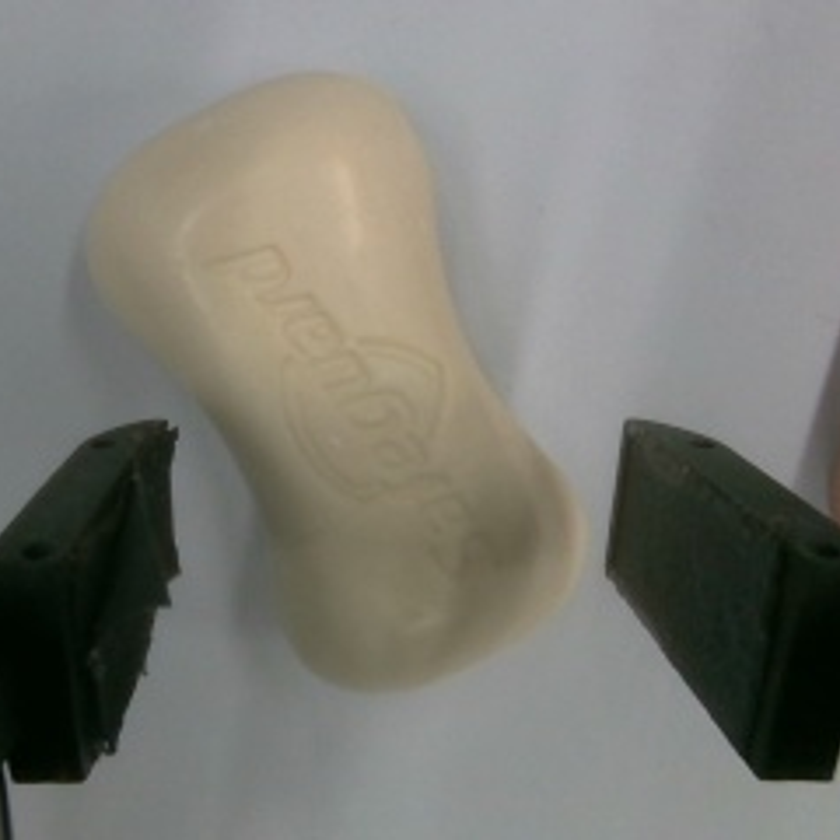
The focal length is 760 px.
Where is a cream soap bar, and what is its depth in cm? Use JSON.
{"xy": [344, 358], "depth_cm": 11.2}
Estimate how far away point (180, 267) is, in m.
0.107
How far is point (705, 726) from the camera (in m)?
0.156
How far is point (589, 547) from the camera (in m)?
0.145
